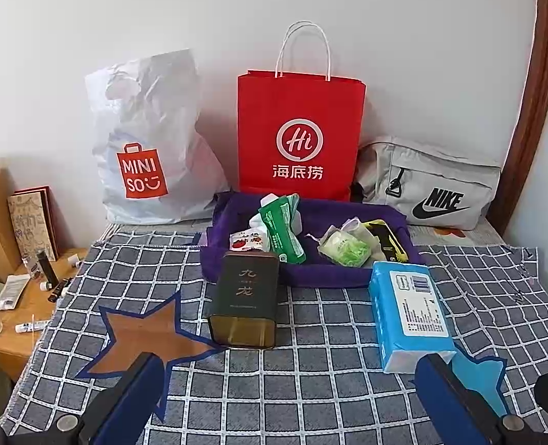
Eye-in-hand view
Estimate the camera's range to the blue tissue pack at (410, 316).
35.3 cm.
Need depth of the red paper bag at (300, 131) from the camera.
Somewhere near 56.4 cm.
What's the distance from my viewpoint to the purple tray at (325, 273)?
Around 45.5 cm.
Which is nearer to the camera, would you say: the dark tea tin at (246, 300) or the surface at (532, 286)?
The dark tea tin at (246, 300) is closer to the camera.
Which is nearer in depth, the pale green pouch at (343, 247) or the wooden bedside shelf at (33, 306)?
Pretty sure it's the pale green pouch.
